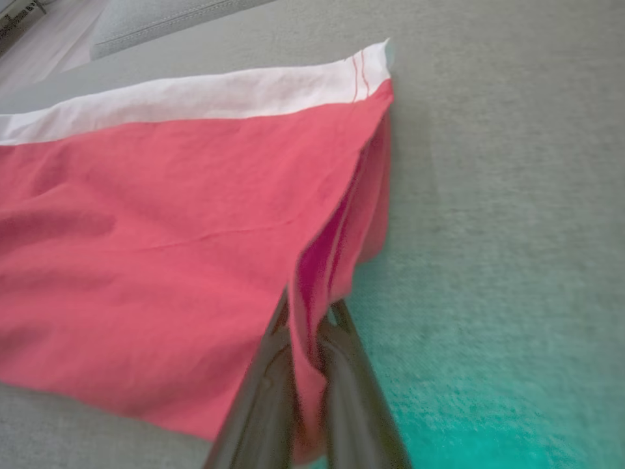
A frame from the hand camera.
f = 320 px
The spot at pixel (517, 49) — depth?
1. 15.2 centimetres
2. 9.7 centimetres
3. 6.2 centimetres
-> 1
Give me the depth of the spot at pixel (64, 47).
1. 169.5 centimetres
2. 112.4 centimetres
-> 1
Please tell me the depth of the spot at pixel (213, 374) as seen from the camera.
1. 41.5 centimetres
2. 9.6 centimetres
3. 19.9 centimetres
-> 2
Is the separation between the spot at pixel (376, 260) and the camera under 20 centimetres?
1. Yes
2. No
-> 1
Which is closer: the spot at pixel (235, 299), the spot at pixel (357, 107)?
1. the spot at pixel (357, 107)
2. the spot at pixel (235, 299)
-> 2
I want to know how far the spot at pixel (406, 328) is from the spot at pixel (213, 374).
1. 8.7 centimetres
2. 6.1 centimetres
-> 2
